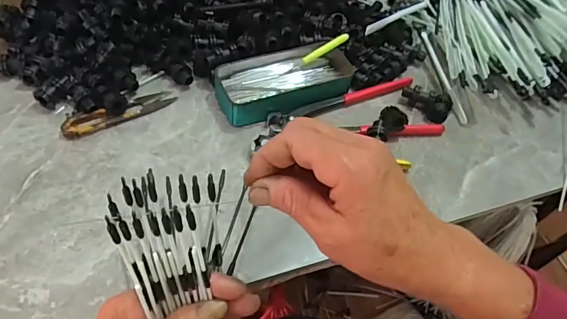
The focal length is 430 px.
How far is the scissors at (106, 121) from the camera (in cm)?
45.1
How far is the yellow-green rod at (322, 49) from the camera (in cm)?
50.6
